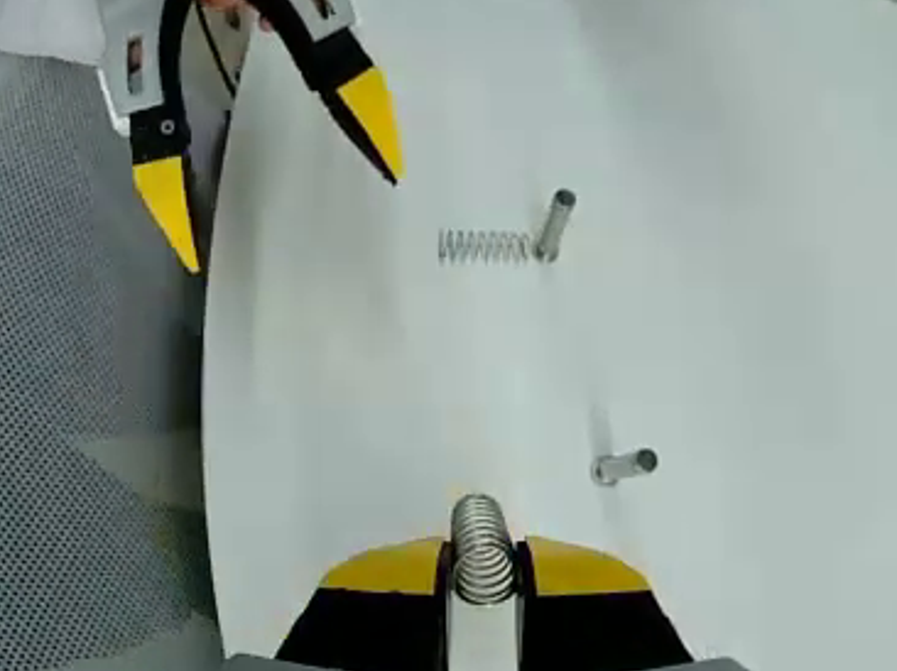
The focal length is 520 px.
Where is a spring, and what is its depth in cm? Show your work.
Location: (464, 246)
Edges: (439, 247), (530, 247)
Size in the image = 530 - 439 = 91 px
Real size: about 5.3 cm
Distance = focal length * real size / size in the image = 520 * 5.3 / 91 = 30.3 cm
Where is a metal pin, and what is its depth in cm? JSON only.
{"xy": [547, 251], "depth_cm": 29.3}
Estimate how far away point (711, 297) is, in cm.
29.8
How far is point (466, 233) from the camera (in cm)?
30.6
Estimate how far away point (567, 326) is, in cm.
28.7
